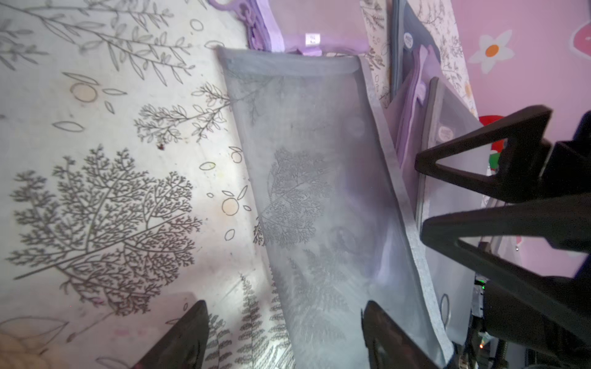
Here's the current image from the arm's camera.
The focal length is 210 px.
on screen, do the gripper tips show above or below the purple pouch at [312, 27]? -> below
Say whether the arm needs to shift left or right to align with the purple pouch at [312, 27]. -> right
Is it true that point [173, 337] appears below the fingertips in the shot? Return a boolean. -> true
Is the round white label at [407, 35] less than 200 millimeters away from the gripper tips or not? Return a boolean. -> false
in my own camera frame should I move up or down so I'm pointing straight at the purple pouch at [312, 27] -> up
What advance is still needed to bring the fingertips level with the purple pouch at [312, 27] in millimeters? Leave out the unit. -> 113
